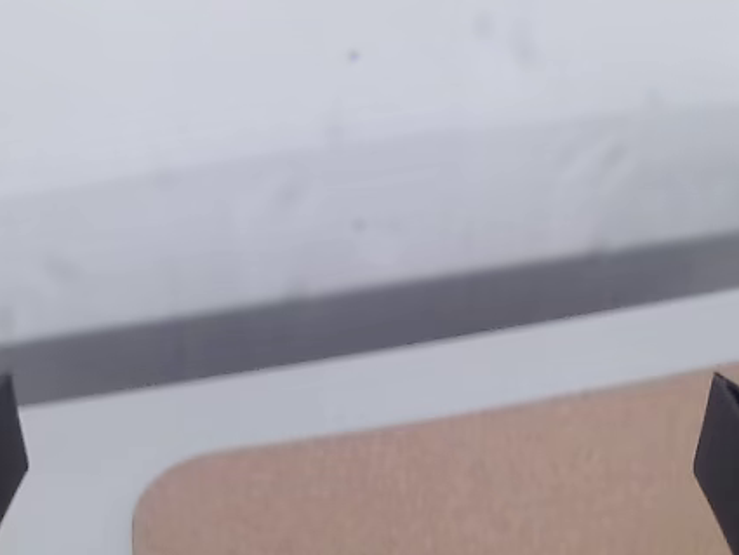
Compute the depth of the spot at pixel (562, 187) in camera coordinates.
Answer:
769 millimetres
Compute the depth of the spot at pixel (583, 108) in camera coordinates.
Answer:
722 millimetres
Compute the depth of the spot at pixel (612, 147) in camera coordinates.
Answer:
752 millimetres
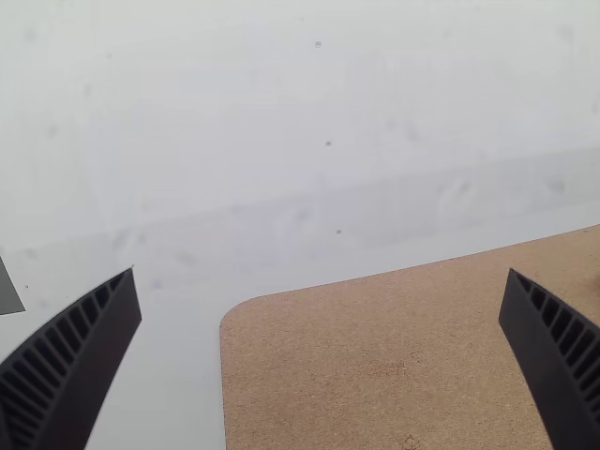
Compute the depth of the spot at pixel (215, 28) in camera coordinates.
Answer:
618 millimetres
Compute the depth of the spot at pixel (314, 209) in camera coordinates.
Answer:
775 millimetres
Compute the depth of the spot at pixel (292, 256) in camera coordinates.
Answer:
808 millimetres
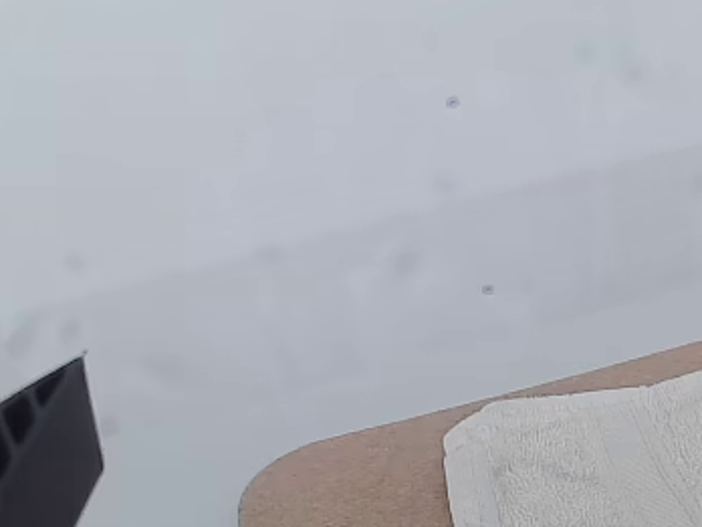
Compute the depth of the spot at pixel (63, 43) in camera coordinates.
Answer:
679 millimetres
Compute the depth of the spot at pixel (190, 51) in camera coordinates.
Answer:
694 millimetres
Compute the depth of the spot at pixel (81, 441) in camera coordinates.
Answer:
130 millimetres
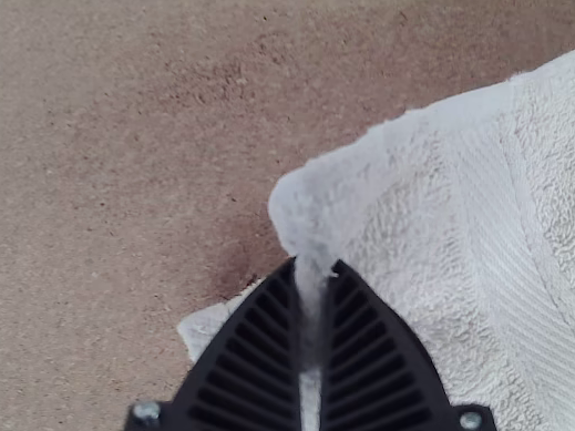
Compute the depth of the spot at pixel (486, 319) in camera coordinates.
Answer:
140 millimetres
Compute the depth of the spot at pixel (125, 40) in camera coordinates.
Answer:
196 millimetres
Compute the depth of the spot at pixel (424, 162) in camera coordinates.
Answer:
148 millimetres
